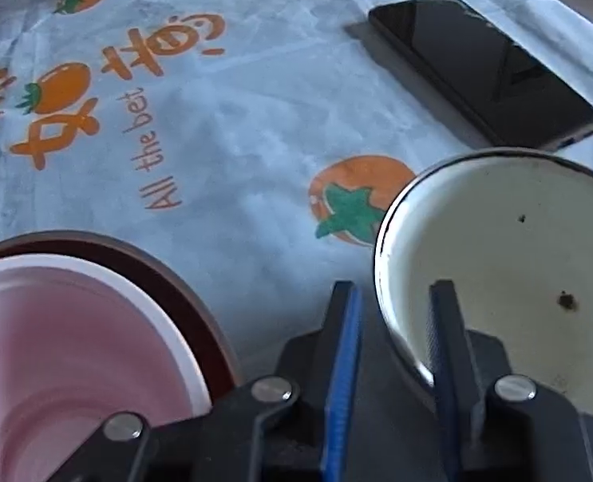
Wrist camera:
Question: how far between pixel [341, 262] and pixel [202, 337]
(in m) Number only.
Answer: 0.093

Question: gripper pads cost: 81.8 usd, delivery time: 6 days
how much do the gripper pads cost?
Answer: the gripper pads cost 81.8 usd.

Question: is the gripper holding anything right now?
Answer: it doesn't look like it's holding anything, though one finger is over the edge of the cream bowl.

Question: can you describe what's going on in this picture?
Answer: a black two-fingered gripper reaches over a table covered with a pale cloth printed with orange fruit and lettering. there's a pink container inside a brown rim on the left and a cream bowl with a dark-edged rim on the right. a dark phone-like slab lies near the top right.

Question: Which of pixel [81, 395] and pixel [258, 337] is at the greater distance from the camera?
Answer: pixel [258, 337]

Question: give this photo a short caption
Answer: gripper over a table with bowls

